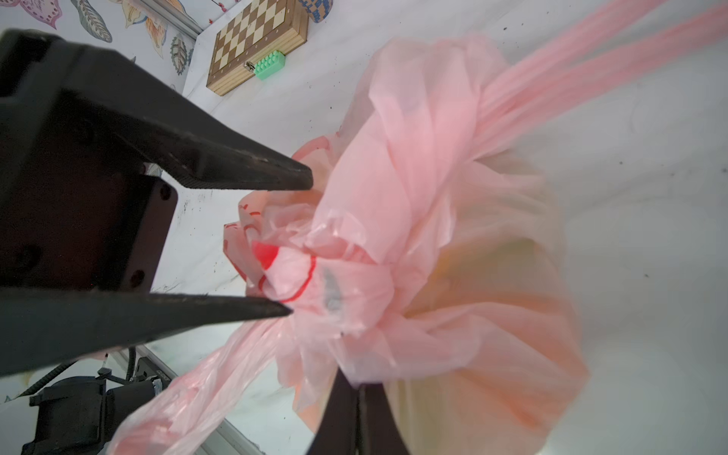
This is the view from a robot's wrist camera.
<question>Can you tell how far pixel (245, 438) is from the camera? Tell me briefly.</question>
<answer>Seen from the camera, pixel (245, 438) lies at a depth of 0.297 m.</answer>
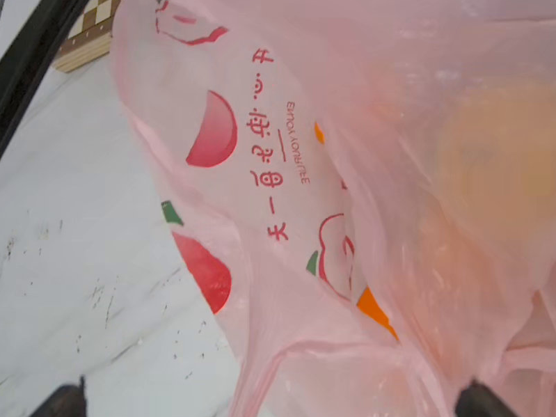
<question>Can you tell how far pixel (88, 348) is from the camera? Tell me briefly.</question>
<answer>Seen from the camera, pixel (88, 348) lies at a depth of 0.479 m.</answer>
